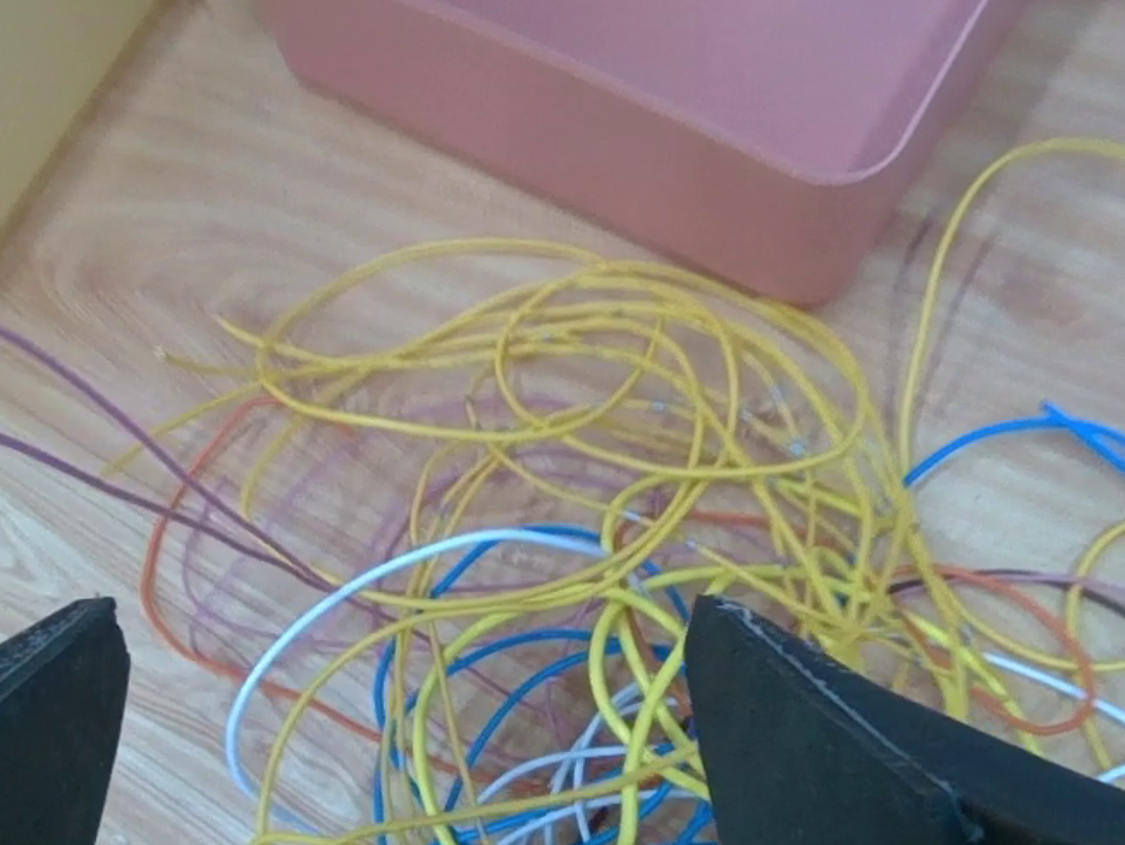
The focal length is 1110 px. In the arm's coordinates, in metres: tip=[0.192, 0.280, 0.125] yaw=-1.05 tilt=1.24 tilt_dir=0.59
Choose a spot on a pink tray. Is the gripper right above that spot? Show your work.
Pink tray: pixel (690, 55)
Spot straight below the gripper: (498, 749)
Gap right in the image ≈ 0.059 m
Gap up in the image ≈ 0.189 m
Image right, in the arm's axes = (cos(yaw), sin(yaw)) = (cos(-1.05), sin(-1.05)) = (0.498, -0.867)
Image up, in the arm's axes = (-sin(yaw), cos(yaw)) = (0.867, 0.498)
Move = gap right × image right + gap up × image up = 0.059 × (0.498, -0.867) + 0.189 × (0.867, 0.498) = (0.193, 0.043) m
Goal = tip + move = (0.192, 0.280) + (0.193, 0.043) = (0.385, 0.323) m
Distance to move = √(0.193² + 0.043²) = 0.198 m
Lined up (within 0.02 m)? 0.198 ≥ 0.02, so no
